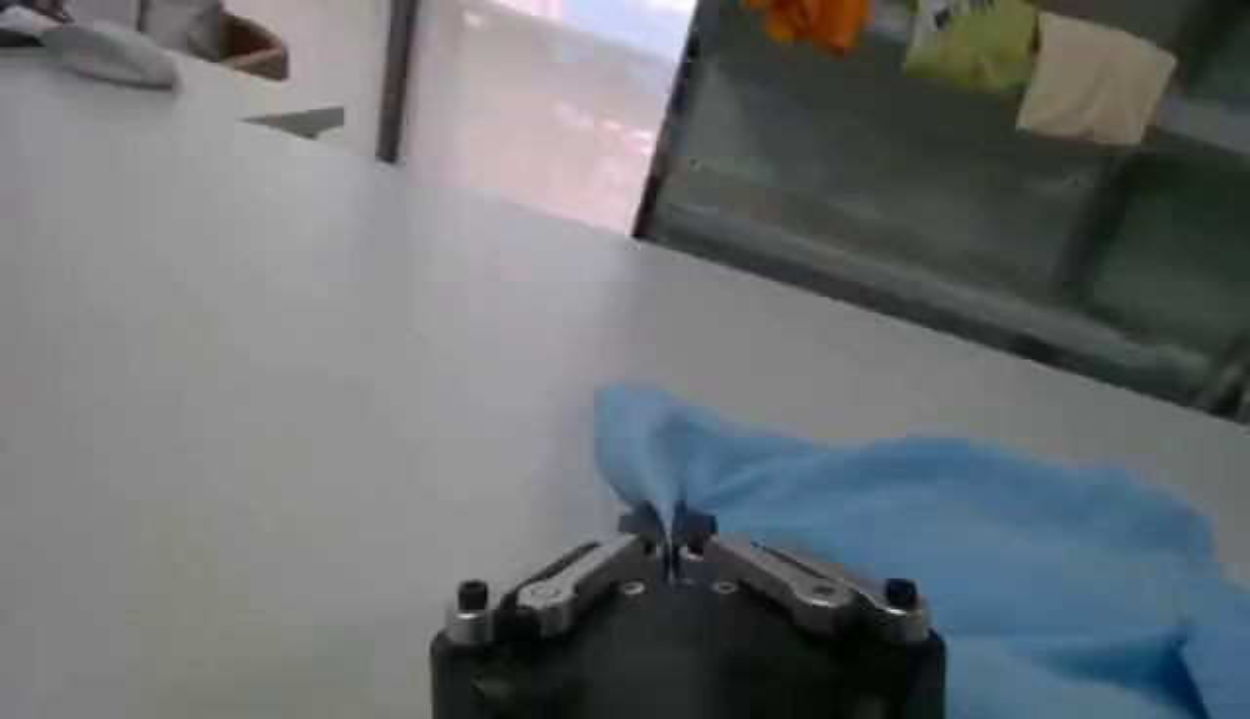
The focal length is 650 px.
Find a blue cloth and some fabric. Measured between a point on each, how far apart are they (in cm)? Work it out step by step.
Blue cloth: pixel (1090, 618), depth ≈ 22.7 cm
Fabric: pixel (1104, 73), depth ≈ 93.9 cm
Difference in the image plane ≈ 74.8 cm
Depth difference = 93.9 − 22.7 = 71.2 cm
Straight-line distance = √(difference in the image plane² + depth difference²) = √(74.8² + 71.2²) = 103.3 cm
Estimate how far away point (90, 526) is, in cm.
16.3
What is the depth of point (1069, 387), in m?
0.460
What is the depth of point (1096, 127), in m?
0.969
